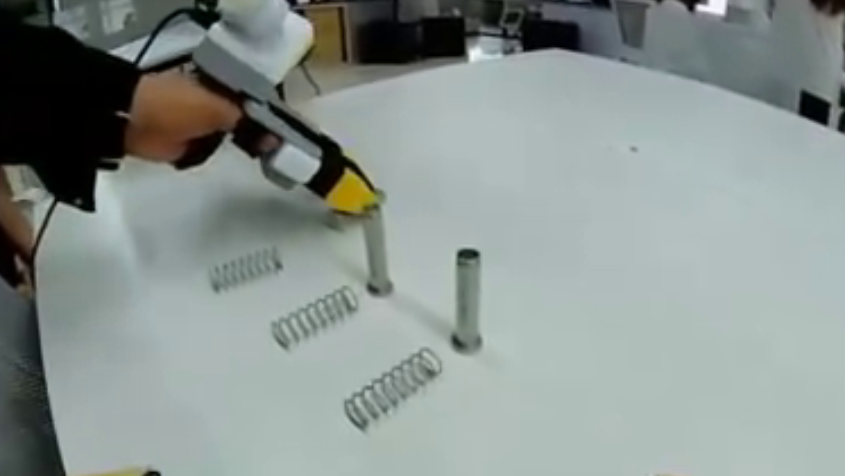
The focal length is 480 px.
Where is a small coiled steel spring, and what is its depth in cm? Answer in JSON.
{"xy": [261, 264], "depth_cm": 34.2}
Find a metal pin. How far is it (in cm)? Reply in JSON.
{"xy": [467, 338], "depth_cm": 25.1}
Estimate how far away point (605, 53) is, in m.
3.741
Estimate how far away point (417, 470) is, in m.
0.196
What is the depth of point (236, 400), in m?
0.235
